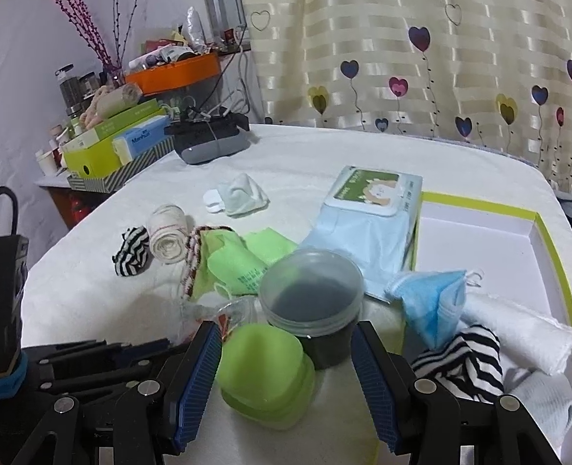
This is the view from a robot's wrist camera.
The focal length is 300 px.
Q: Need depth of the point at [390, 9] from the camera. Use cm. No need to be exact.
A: 52 centimeters
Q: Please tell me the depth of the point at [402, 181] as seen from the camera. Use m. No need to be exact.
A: 0.27 meters
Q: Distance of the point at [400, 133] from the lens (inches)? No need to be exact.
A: 27 inches
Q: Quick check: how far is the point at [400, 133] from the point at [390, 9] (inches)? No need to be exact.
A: 13 inches
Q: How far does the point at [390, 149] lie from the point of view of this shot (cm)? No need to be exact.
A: 48 centimeters
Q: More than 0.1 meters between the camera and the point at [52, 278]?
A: yes
